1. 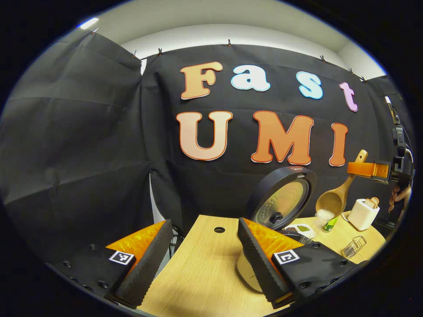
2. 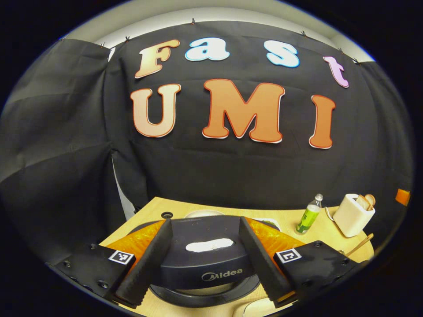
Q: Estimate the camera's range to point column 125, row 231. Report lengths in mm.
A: Roughly 423 millimeters
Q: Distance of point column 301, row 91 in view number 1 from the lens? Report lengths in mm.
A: Roughly 635 millimeters
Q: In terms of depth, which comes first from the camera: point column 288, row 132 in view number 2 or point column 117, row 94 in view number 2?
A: Point column 288, row 132 in view number 2
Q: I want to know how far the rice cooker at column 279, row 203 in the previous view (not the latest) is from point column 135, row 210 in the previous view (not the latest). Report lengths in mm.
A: Roughly 829 millimeters
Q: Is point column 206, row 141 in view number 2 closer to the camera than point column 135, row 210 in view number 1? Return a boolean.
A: True
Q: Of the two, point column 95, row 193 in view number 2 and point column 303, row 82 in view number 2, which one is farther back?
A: Point column 95, row 193 in view number 2
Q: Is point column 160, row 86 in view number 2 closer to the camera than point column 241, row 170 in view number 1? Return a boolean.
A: True
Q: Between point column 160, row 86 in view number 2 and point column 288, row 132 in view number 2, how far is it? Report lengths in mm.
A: Roughly 682 millimeters
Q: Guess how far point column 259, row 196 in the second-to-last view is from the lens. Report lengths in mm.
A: Roughly 289 millimeters
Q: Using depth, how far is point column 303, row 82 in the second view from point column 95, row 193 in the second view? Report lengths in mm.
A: Roughly 1404 millimeters
